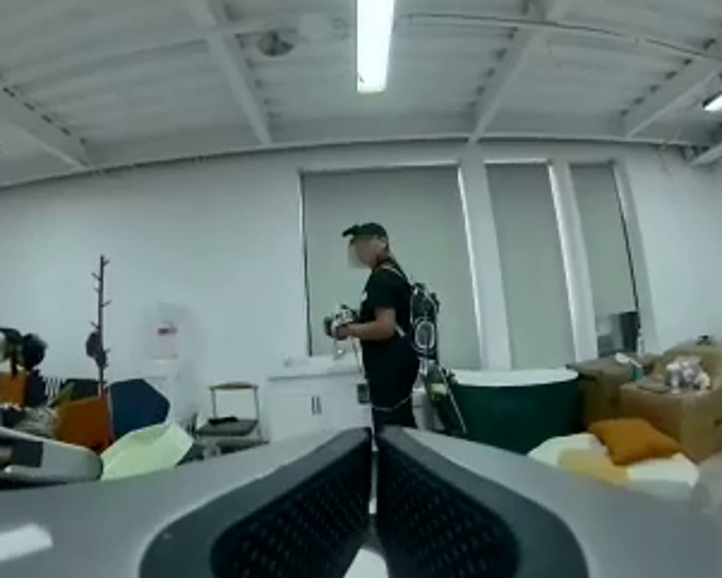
### Camera distance of the point at column 579, row 209 (feet)?
approx. 10.9 feet

### How far back from the lens is the point at column 353, row 406 (feet)?
approx. 8.4 feet

### Please give distance of the point at column 579, row 209 from the point at column 195, row 209. In feet, please.
approx. 12.4 feet

### From the camera, how far is the point at column 552, row 137 (feet)?
approx. 10.7 feet

### Now find how far the point at column 344, row 195 is from the point at column 552, row 137. In feet, please.
approx. 7.4 feet

